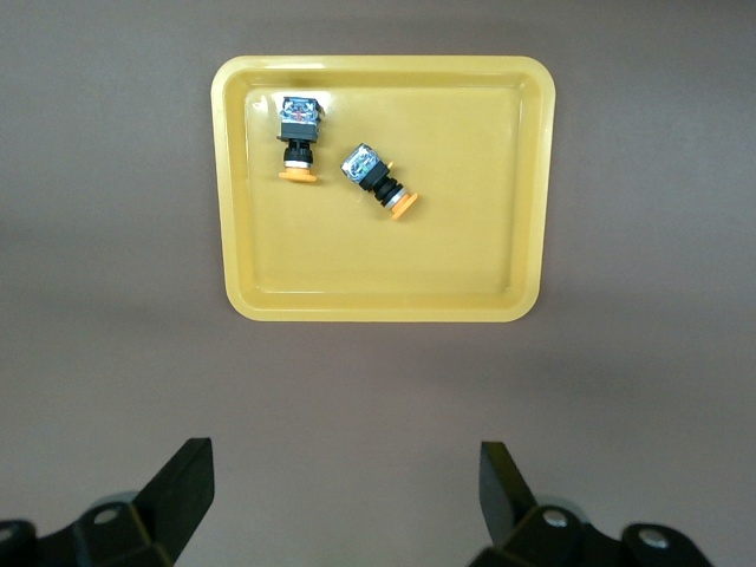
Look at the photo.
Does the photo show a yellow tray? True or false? true
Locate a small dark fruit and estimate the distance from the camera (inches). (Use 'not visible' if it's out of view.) not visible
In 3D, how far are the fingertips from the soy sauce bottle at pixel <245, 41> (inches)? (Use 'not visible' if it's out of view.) not visible
